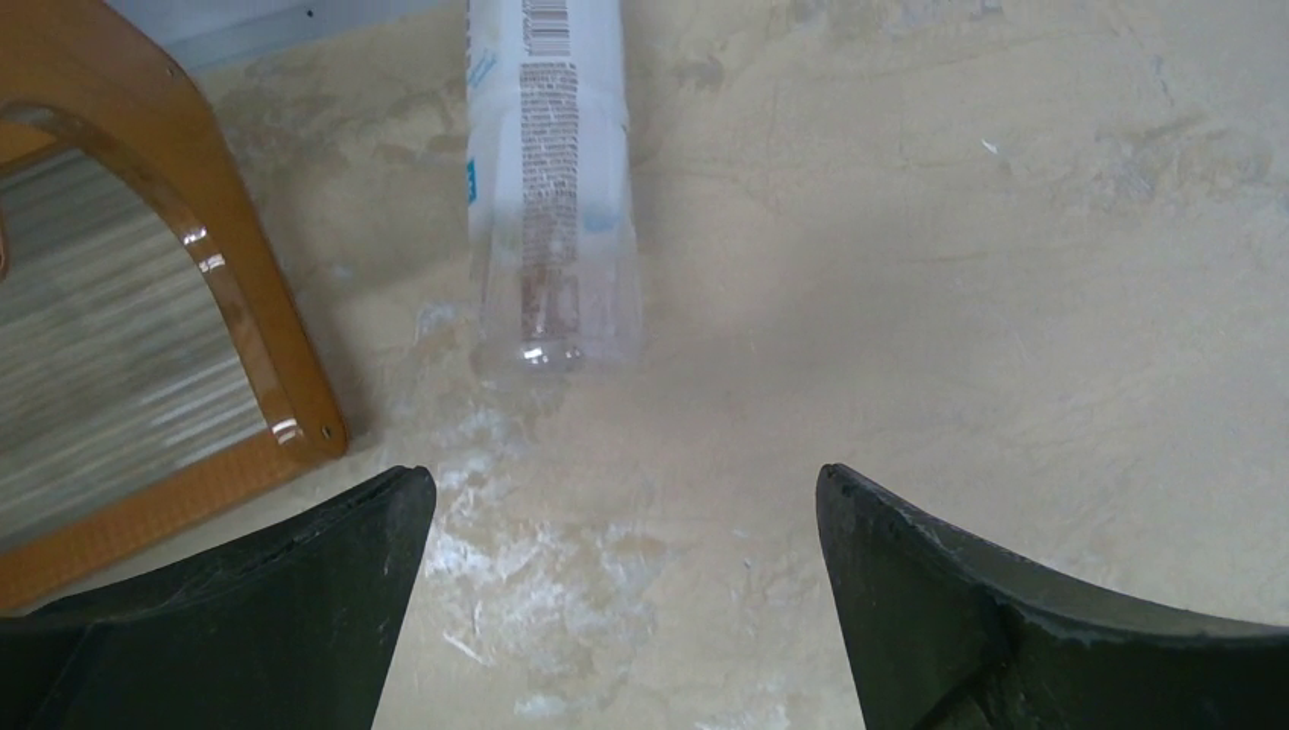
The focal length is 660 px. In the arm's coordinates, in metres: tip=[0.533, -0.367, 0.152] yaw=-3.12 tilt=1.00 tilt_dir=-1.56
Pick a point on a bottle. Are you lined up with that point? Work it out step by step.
Bottle: at (547, 168)
Going straight down, the gripper lands at: (631, 478)
Offset right in the image ≈ -0.028 m
Offset up in the image ≈ 0.106 m
Image right, in the arm's axes = (cos(yaw), sin(yaw)) = (cos(-3.12), sin(-3.12)) = (-1.000, -0.022)
Image up, in the arm's axes = (-sin(yaw), cos(yaw)) = (0.022, -1.000)
Move = offset right * image right + offset up * image up = -0.028 * (-1.000, -0.022) + 0.106 * (0.022, -1.000) = (0.030, -0.105) m
Target = tip + move = (0.533, -0.367) + (0.030, -0.105) = (0.563, -0.472) m
Length of the move = sqrt(0.030^2 + (-0.105)^2) = 0.109 m
Lined up (within 0.02 m)? 0.109 >= 0.02, so no
